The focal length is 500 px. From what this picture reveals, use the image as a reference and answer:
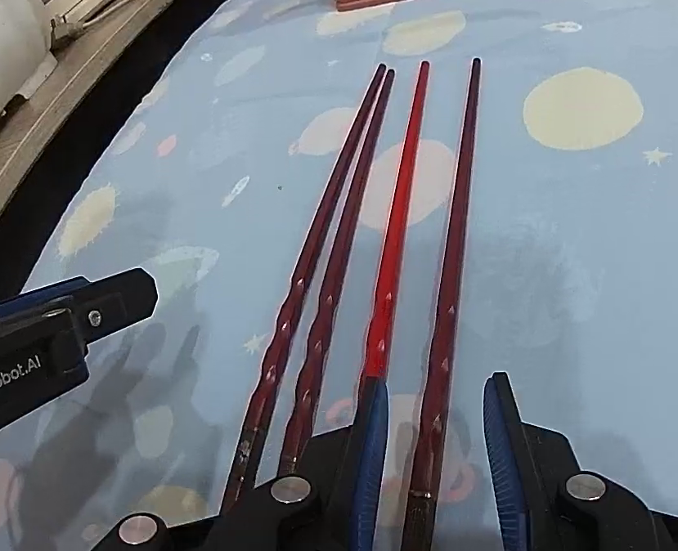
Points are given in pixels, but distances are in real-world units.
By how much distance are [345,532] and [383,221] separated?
0.460ft

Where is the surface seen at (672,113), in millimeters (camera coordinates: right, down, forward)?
(131, -66, 163)

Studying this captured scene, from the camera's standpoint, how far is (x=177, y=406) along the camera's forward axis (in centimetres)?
19.6

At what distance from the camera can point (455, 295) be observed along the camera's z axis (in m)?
0.164

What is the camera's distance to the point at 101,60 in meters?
0.381

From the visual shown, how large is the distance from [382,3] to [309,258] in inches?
8.74

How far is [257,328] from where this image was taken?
0.198 meters

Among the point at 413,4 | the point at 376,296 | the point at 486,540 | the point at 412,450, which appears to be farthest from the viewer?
the point at 413,4

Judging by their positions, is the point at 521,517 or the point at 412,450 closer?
the point at 521,517

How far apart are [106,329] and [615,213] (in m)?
0.178

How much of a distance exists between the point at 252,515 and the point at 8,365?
2.83 inches

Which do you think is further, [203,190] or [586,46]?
[203,190]

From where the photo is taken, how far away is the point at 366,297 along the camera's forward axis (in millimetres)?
182

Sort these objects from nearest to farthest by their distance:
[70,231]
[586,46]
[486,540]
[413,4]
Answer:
[486,540] → [586,46] → [413,4] → [70,231]

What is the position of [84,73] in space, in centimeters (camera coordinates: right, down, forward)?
(-22.3, -16.5, 36.8)

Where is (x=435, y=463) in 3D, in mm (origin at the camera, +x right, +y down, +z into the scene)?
(26, 54, 136)

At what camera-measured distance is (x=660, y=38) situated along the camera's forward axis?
18.9 cm

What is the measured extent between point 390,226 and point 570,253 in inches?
2.72

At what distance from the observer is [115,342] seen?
238 mm

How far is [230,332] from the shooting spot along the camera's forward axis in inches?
8.04

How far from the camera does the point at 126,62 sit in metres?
0.437

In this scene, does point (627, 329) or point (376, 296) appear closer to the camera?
point (627, 329)

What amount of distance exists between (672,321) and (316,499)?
0.114 metres
